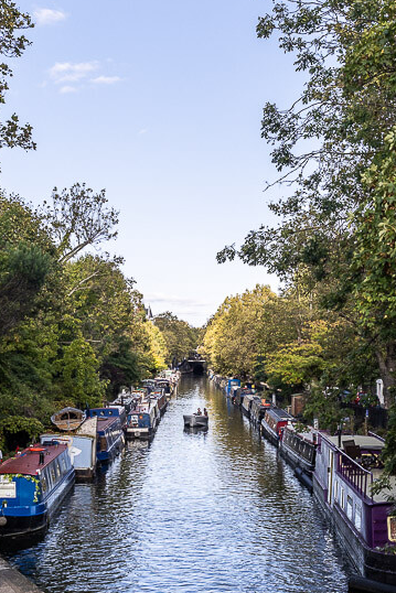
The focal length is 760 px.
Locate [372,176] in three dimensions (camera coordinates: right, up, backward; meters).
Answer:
(2.97, 2.04, -12.76)

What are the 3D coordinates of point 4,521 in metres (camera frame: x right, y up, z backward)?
(-7.68, -8.95, -30.73)

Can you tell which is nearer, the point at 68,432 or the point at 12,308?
the point at 12,308

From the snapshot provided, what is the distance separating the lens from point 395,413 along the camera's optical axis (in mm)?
17600

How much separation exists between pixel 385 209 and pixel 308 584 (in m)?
20.0

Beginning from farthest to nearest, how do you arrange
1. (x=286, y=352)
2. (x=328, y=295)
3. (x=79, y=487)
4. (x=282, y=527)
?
(x=286, y=352), (x=79, y=487), (x=282, y=527), (x=328, y=295)

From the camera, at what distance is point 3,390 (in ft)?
142

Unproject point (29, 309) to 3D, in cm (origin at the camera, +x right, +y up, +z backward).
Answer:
(-868, -64, -3910)

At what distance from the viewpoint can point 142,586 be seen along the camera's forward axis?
26.8 meters

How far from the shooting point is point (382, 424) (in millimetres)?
52098

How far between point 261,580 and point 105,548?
712cm

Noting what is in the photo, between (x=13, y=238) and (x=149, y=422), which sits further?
(x=149, y=422)

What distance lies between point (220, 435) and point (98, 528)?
38501mm

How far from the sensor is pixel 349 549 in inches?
1178

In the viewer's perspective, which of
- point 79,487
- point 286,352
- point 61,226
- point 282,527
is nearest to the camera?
point 282,527

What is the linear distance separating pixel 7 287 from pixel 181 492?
1596 centimetres

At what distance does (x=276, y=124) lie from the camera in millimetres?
22129

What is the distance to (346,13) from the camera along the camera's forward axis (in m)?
20.6

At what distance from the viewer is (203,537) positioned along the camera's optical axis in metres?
33.8

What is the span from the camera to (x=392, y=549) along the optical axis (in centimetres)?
1603

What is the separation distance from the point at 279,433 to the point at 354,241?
44906 mm

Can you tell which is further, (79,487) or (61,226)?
(61,226)

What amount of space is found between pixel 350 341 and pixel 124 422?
46.7m
